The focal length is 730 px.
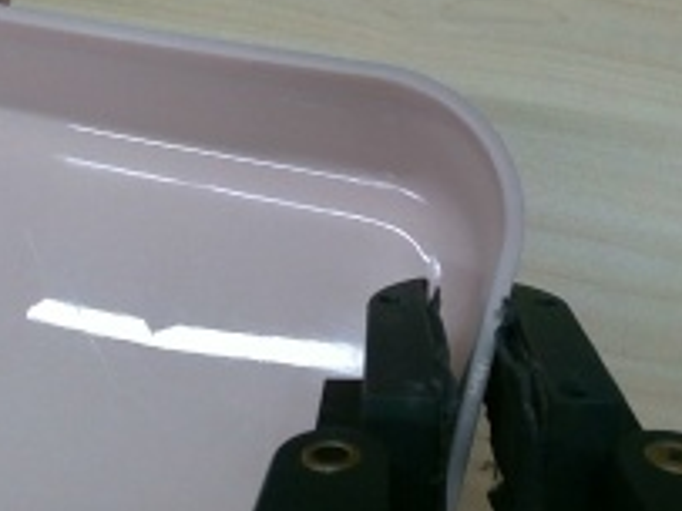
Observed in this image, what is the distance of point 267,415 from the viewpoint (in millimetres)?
154

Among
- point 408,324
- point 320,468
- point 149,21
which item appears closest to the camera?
point 320,468

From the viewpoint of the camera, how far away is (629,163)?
0.650 ft

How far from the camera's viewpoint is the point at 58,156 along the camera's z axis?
0.180 m

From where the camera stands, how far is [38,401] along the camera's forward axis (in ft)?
0.545

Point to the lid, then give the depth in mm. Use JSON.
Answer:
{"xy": [223, 260], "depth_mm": 167}

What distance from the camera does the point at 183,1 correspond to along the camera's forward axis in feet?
0.795

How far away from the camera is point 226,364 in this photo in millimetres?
161

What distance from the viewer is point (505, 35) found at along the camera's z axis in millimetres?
216

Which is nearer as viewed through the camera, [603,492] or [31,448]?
[603,492]

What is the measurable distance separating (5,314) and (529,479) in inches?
5.46

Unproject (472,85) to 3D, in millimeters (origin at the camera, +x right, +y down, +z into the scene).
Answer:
(39, -49, 214)

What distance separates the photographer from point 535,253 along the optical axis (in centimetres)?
19.7

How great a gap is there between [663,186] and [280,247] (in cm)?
10.7

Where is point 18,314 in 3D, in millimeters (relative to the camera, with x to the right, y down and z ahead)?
(-73, 14, 172)

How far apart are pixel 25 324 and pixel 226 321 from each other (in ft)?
0.155

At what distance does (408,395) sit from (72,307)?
116 mm

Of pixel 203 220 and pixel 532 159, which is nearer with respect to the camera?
pixel 203 220
